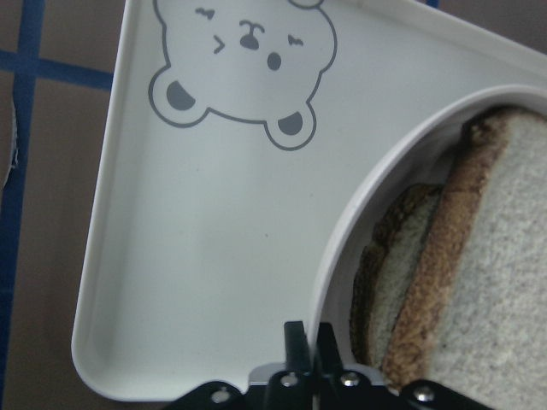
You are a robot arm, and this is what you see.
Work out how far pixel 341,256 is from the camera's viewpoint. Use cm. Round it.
20
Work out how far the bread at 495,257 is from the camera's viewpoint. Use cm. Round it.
17
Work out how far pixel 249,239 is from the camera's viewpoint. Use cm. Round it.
25
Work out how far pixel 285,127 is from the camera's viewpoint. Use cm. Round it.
25
